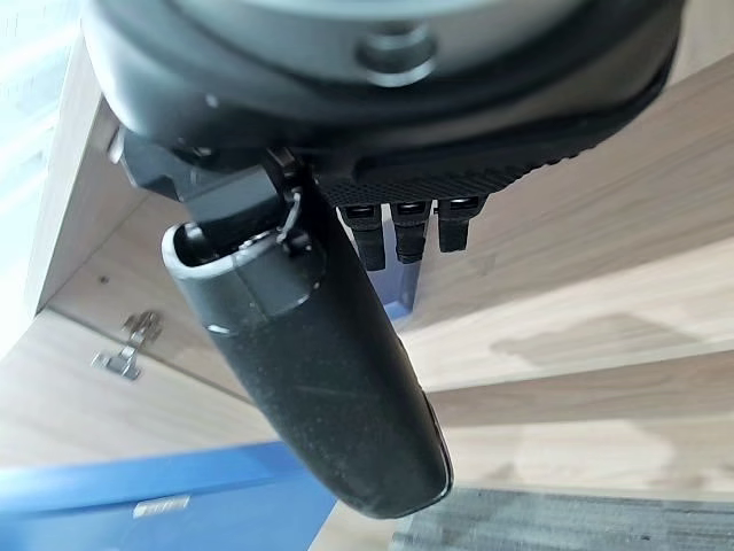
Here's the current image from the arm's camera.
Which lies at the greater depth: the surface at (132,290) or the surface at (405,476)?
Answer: the surface at (132,290)
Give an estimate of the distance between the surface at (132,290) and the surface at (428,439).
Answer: ~567 millimeters
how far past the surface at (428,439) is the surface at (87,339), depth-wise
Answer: ~390 millimeters
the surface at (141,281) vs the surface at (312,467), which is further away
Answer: the surface at (141,281)
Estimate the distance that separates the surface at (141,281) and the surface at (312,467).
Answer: ~559 millimeters
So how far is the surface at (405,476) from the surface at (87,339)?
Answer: ~551 millimeters
